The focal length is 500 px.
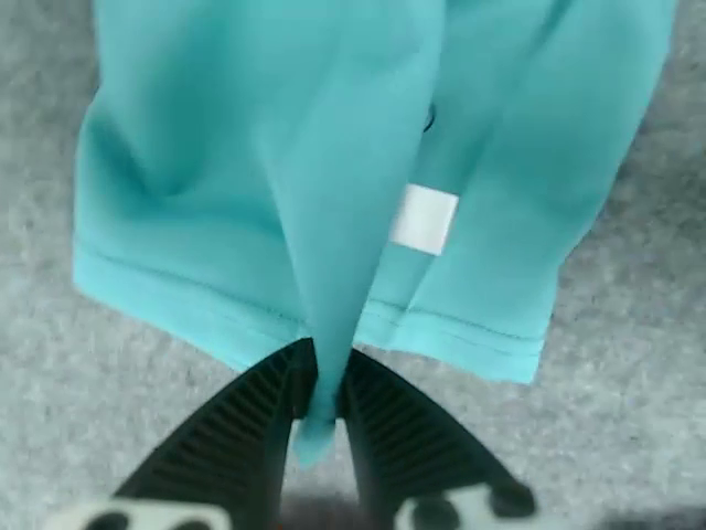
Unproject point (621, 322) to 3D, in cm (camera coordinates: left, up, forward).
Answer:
(-9.7, -2.0, 17.9)

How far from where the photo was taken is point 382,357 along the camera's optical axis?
0.19 metres

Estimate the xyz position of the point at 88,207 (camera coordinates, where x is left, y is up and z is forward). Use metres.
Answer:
(0.078, 0.018, 0.150)

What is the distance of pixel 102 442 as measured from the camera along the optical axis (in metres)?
0.22

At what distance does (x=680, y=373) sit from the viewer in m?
0.18

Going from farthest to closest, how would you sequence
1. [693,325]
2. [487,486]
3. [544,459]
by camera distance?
[544,459], [693,325], [487,486]

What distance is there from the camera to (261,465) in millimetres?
87

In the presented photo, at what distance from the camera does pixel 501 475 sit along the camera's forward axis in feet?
0.27

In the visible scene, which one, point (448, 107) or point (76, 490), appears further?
point (76, 490)

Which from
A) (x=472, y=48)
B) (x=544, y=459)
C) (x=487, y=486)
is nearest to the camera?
(x=487, y=486)

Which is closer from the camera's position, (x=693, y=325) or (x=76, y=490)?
(x=693, y=325)

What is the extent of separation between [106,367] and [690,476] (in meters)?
0.24

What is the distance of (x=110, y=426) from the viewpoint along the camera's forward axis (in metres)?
0.21

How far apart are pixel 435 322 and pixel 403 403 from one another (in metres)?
0.07

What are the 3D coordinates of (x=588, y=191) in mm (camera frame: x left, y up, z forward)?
(-72, 23, 153)

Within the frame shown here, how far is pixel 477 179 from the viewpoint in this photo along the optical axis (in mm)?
148

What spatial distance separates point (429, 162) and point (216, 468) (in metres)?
0.10

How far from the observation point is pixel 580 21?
134mm

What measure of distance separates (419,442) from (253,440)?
3.1cm

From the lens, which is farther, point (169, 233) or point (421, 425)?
point (169, 233)

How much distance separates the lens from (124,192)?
150 millimetres

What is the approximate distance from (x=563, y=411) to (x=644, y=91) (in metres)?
0.12

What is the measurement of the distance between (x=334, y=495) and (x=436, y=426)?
14.4 centimetres
